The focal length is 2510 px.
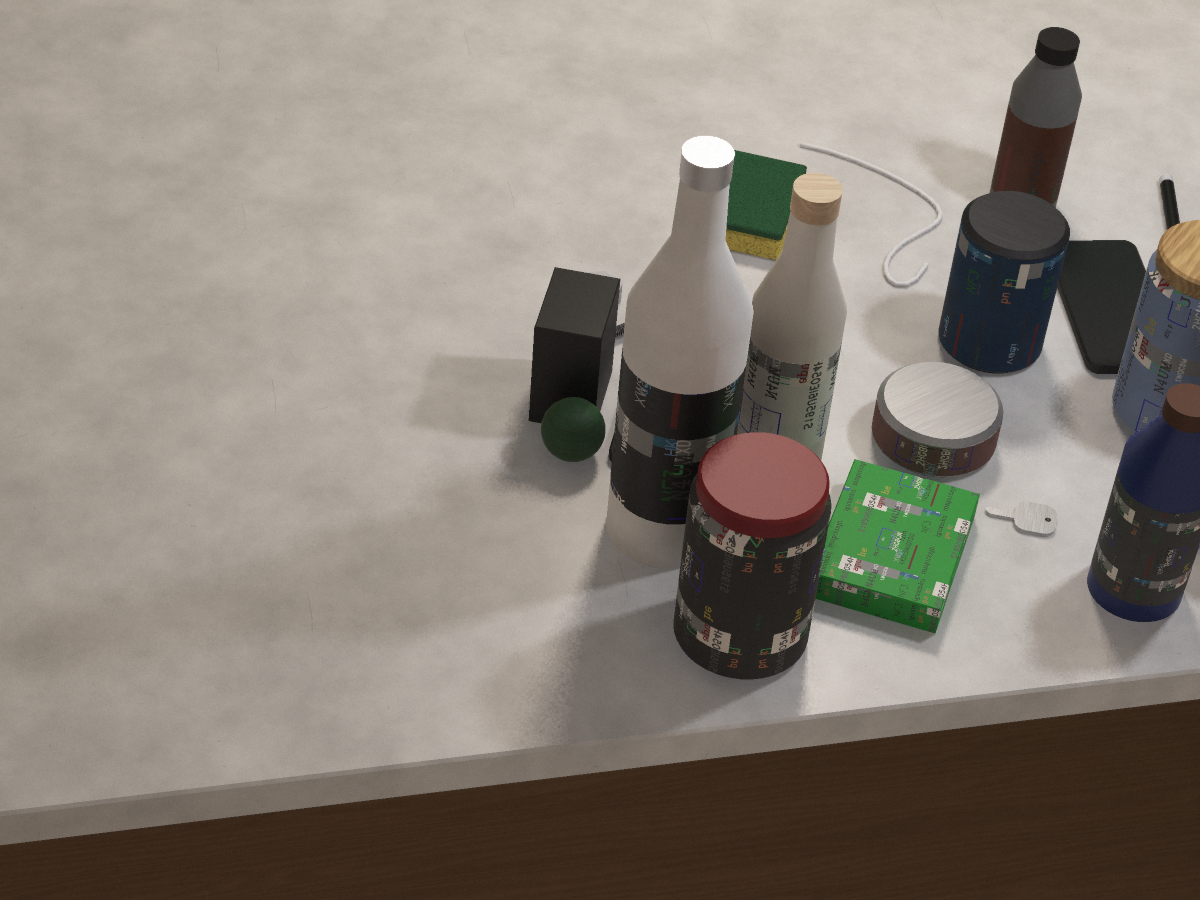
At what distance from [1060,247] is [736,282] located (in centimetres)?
31.9

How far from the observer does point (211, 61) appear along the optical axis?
1968mm

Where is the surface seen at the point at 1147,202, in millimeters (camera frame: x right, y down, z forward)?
(417, -189, 1912)

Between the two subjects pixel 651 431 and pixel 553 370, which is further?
pixel 553 370

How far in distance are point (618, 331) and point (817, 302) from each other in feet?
0.77

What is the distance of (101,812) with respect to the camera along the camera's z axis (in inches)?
56.72

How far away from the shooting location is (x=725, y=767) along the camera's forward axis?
2.36 metres

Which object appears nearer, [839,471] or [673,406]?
[673,406]

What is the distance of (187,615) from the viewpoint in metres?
1.54

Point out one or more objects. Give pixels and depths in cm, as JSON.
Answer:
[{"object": "can", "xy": [937, 419], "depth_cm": 166.5}, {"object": "jar", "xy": [752, 555], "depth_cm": 145.2}]

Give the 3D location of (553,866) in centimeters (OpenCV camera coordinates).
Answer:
(-4.2, 37.5, 226.0)

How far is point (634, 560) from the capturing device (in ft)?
5.25

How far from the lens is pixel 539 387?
1.67 metres

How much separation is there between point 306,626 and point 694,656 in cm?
23.9

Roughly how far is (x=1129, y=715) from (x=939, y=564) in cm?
92.1

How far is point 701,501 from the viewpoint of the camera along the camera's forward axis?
4.794 ft

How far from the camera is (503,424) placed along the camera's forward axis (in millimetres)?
1686
